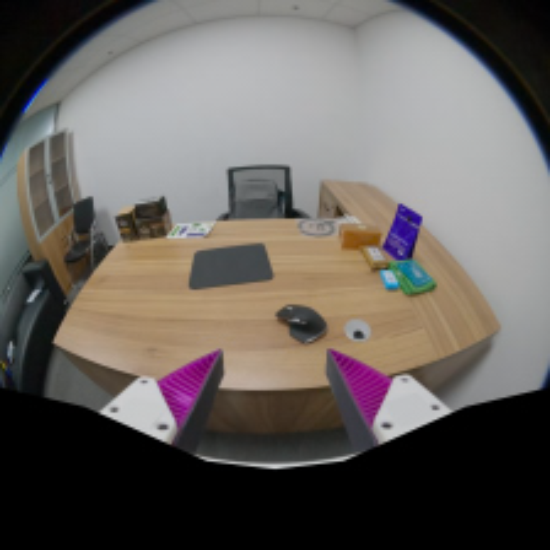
please estimate depth for the chair at x=259, y=190
(Unit: millimeters) Answer in a sentence. The depth of the chair at x=259, y=190 is 1256 mm.
If you stretched a string from pixel x=305, y=276 straight to the small round disc at x=359, y=330, how long would it be? (Unit: millimeters) Answer in a sentence. The 3D distance between pixel x=305, y=276 and the small round disc at x=359, y=330 comes to 238 mm.
Farther one, the small round disc at x=359, y=330 or pixel x=305, y=276? Answer in a sentence. Measured from the camera, the farther of the small round disc at x=359, y=330 and pixel x=305, y=276 is pixel x=305, y=276.
